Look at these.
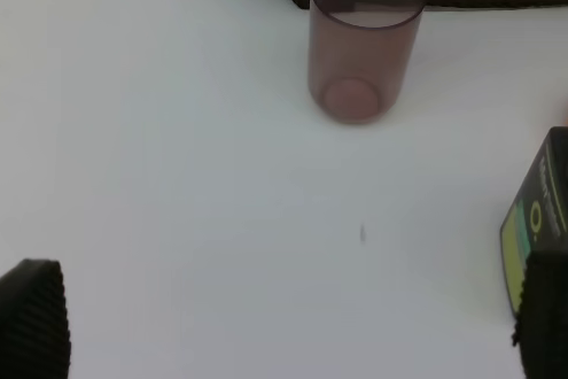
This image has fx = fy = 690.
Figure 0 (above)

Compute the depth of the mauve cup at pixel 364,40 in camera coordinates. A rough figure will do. approx. 399 millimetres
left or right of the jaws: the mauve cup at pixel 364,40 right
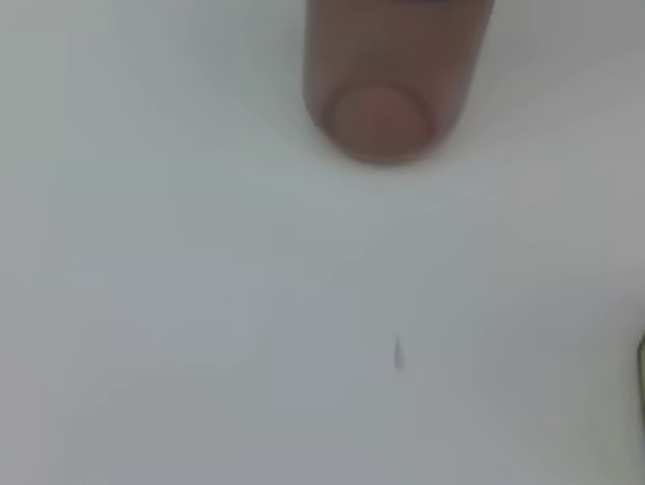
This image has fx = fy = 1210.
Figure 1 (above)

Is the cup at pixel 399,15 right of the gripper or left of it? right
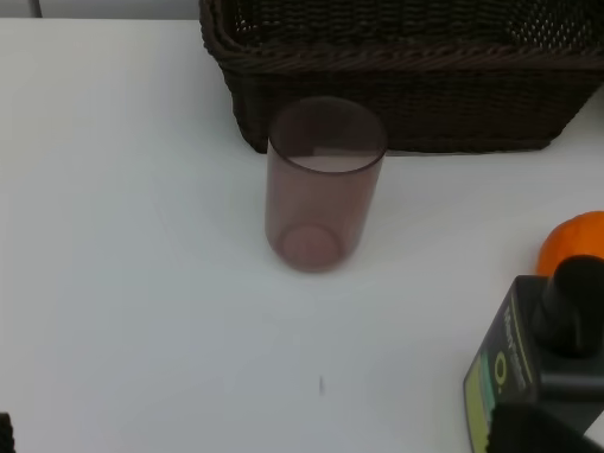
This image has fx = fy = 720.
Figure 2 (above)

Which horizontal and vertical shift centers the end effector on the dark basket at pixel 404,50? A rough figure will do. 109 millimetres to the right / 15 millimetres up
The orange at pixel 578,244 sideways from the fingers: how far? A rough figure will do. 204 millimetres to the right
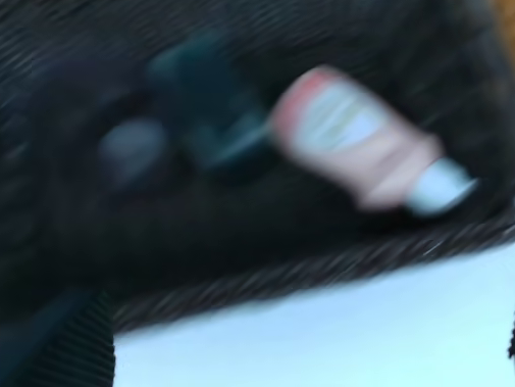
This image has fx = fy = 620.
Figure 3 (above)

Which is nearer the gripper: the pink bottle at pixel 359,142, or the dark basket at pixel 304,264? the dark basket
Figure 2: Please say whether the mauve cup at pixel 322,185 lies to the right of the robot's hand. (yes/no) yes
